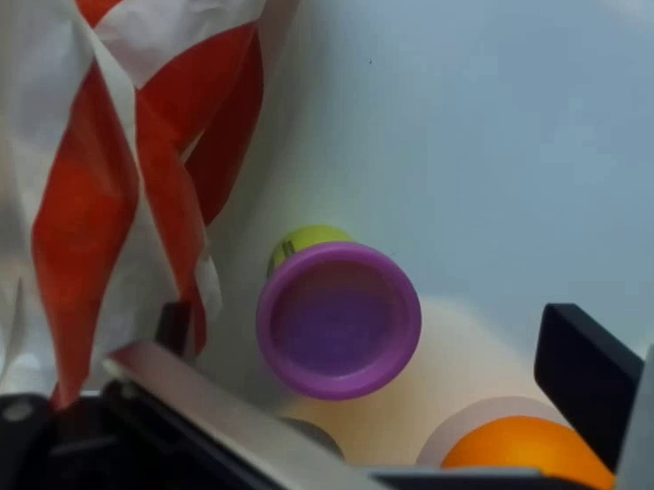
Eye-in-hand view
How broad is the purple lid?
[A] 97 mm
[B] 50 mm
[B]
